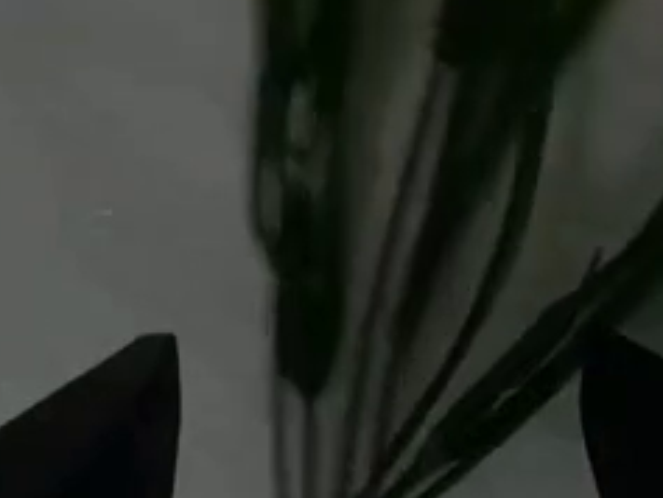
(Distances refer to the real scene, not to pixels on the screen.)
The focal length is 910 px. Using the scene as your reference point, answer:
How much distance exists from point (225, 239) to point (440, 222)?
0.116ft

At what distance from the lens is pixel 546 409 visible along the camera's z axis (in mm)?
120

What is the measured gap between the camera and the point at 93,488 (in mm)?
73

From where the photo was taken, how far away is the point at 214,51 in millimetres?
135

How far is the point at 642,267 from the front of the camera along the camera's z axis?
11.2 centimetres

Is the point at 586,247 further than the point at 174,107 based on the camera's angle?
No

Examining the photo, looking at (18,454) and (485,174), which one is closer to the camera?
(18,454)

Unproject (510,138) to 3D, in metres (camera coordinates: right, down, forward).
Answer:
(0.023, -0.014, 0.117)

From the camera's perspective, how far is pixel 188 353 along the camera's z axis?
0.147 metres

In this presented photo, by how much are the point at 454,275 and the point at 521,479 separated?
0.095 feet

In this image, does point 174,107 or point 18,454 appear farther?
point 174,107

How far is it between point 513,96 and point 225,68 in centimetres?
4.4

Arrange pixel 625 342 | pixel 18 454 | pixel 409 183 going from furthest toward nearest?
pixel 409 183
pixel 625 342
pixel 18 454

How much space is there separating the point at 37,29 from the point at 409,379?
8.5cm

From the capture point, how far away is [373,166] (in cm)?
12.6

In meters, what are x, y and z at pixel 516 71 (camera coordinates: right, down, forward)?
(0.023, -0.023, 0.115)

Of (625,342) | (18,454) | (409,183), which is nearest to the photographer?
(18,454)

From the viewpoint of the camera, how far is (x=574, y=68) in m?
0.111

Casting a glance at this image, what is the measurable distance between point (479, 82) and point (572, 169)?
0.053 ft

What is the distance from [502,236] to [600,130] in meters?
0.019

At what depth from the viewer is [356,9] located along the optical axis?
0.123 meters

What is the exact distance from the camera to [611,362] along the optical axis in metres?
0.104

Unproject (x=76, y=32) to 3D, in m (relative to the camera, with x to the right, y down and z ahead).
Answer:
(-0.042, -0.036, 0.147)
